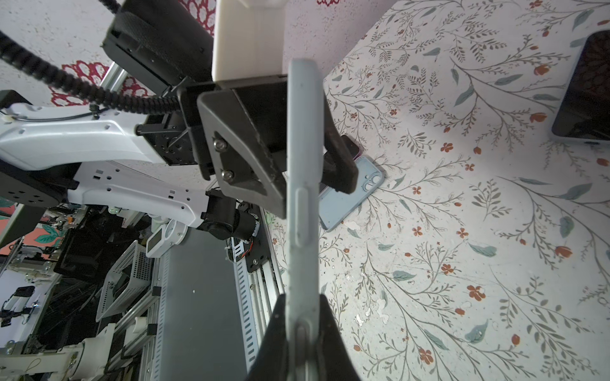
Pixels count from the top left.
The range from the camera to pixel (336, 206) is 0.425 m.
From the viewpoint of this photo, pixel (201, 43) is 0.185 m away.
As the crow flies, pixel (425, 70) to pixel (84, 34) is 0.713 m.
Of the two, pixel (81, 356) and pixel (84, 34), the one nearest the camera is pixel (84, 34).
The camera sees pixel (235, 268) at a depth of 0.540 m.
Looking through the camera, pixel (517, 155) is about 0.284 m away.
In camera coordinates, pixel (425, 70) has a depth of 0.420 m.
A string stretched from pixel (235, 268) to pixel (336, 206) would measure 0.309 m.
